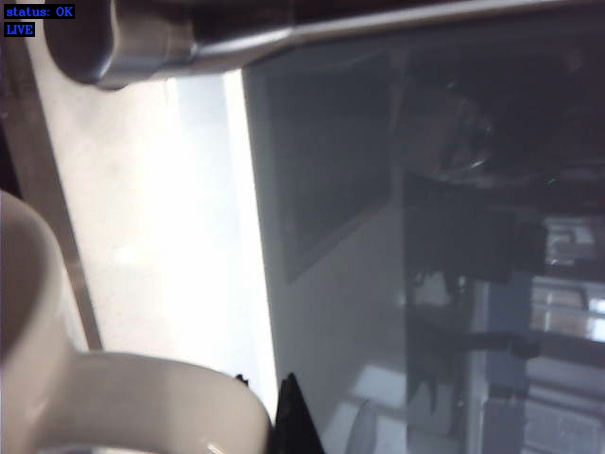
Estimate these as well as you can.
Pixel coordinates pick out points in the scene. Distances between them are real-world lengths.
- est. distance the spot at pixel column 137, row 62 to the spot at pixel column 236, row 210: 156 mm
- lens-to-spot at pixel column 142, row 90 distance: 303 mm
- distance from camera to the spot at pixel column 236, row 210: 337 mm
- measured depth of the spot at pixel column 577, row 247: 256 mm
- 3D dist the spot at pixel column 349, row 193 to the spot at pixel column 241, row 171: 85 mm
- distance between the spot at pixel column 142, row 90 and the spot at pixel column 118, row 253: 115 mm
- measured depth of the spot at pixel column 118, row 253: 296 mm
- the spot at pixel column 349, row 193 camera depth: 309 mm
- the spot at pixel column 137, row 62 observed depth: 196 mm
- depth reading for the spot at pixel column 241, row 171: 330 mm
